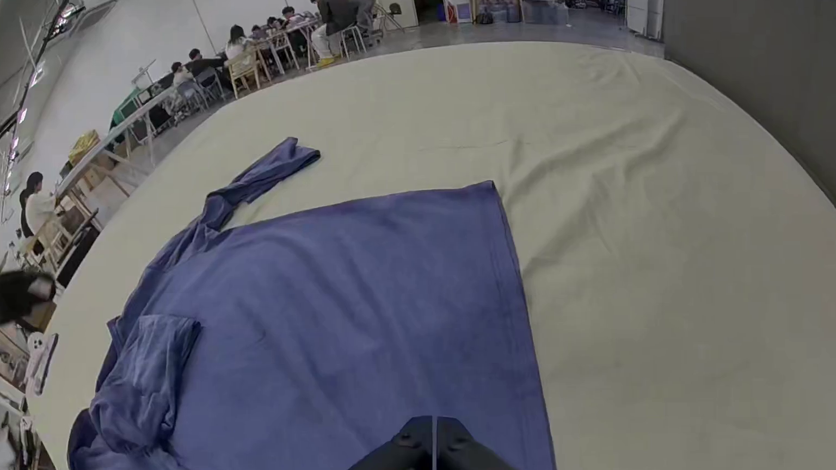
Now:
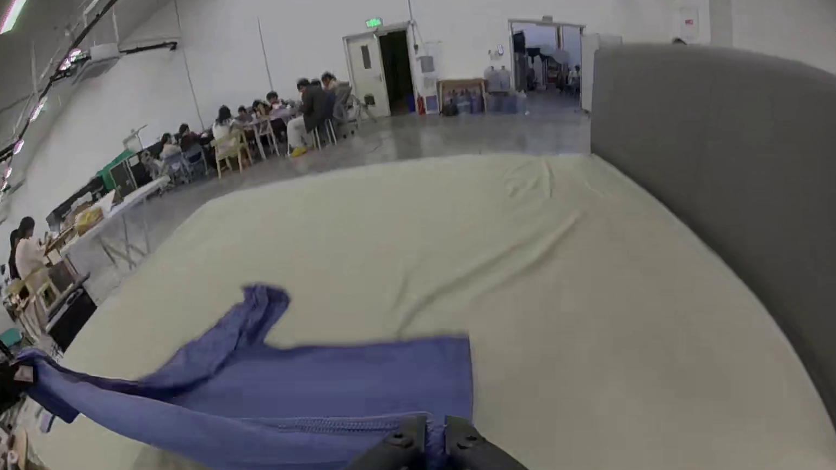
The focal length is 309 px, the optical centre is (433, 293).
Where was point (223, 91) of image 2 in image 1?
[234, 13]
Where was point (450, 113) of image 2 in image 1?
[484, 22]
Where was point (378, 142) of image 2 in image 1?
[407, 48]
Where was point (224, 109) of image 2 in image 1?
[236, 28]
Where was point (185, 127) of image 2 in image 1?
[195, 52]
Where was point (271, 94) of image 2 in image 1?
[287, 9]
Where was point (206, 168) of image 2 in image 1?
[222, 91]
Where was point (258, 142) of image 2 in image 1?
[275, 57]
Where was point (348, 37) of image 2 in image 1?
out of view
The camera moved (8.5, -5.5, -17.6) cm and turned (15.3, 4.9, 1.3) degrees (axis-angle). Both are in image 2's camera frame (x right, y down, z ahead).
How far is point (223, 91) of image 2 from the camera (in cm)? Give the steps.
Match in image 1: (234, 13)
Lens distortion: too large to triangulate
Estimated depth ≈ 549.3 cm
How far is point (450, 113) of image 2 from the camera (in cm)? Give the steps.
Match in image 1: (484, 22)
Lens distortion: too large to triangulate
Estimated depth ≈ 567.2 cm
